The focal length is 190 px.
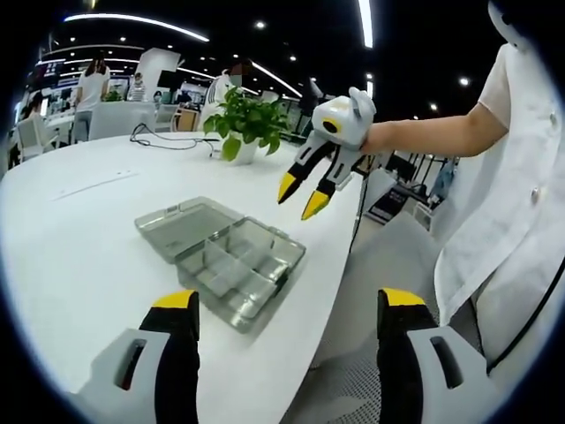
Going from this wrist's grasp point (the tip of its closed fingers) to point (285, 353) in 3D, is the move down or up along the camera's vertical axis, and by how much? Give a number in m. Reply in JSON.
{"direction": "down", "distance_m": 0.105}

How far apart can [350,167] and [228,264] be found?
217 millimetres

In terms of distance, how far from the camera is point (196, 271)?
9.00 inches

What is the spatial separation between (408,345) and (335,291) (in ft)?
0.819

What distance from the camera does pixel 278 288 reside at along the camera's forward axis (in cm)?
21.3

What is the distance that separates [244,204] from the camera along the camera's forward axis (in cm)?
45.1

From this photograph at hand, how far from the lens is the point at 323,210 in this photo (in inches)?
22.90

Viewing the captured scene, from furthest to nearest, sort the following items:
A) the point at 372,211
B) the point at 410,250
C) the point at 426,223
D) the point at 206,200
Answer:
the point at 372,211 → the point at 426,223 → the point at 206,200 → the point at 410,250

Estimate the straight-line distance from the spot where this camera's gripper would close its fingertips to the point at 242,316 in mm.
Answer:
78

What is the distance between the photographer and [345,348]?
7.19 inches

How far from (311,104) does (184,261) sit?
227.7 cm

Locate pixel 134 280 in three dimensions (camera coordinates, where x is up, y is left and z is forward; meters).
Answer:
(-0.091, 0.199, 0.171)

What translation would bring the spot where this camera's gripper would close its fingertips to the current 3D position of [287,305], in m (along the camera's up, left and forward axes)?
(-0.072, 0.002, 0.121)

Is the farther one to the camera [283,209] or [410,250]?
[283,209]

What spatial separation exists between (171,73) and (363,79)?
4210 millimetres

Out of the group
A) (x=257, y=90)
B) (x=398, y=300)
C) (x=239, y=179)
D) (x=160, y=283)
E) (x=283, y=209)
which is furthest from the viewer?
(x=257, y=90)

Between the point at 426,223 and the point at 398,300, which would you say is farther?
the point at 426,223

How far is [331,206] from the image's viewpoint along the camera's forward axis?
643mm

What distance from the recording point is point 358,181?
1.367 meters

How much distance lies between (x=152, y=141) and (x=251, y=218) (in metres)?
0.784

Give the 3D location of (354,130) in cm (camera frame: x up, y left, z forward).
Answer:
(10.7, -9.0, 21.9)

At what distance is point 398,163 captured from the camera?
2981mm

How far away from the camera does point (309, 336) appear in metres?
0.197

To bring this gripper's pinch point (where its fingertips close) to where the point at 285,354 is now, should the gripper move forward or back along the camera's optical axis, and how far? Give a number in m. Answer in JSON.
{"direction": "forward", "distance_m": 0.052}

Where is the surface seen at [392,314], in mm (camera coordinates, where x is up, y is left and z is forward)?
(-52, -53, 72)

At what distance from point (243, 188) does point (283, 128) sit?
1.100 ft
